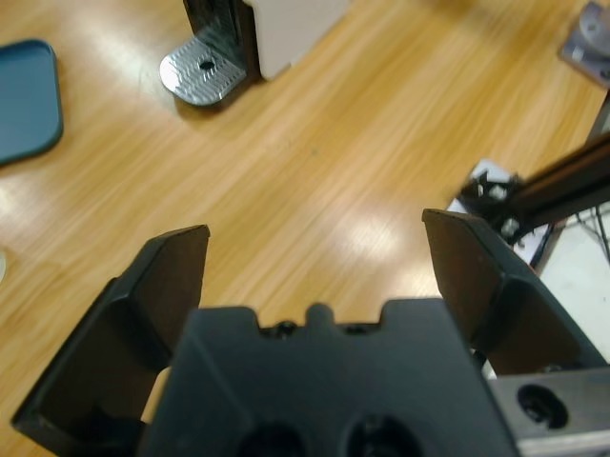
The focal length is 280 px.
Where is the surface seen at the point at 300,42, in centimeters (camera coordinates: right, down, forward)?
(-1.3, -25.6, 35.2)

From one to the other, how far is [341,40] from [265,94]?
14.0cm

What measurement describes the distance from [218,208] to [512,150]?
14.93 inches

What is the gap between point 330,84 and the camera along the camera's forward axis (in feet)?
1.210

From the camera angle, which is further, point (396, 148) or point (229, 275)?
point (396, 148)

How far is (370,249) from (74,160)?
13.58 inches

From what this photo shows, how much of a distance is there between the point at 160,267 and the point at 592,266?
468mm

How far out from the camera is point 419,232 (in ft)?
1.081

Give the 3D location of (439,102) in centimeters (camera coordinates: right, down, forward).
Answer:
(17.2, -19.3, 37.7)

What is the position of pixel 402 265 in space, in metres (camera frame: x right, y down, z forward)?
(0.103, 0.021, 0.318)

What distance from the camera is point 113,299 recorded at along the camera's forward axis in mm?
72

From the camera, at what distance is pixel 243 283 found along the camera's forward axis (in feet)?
0.977

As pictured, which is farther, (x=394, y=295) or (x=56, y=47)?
(x=56, y=47)

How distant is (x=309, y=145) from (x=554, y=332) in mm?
321

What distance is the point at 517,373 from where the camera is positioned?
0.074 m

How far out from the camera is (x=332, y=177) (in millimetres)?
336

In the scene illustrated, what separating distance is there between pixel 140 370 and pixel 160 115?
1.125 feet

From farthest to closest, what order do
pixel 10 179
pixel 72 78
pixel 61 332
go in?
pixel 72 78
pixel 10 179
pixel 61 332

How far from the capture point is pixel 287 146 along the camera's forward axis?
34.1 centimetres

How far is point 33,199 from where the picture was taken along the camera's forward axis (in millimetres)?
297

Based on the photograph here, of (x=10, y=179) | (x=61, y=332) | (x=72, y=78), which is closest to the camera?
(x=61, y=332)

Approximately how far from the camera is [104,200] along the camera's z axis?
0.999ft

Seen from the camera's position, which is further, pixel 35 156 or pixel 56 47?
pixel 56 47
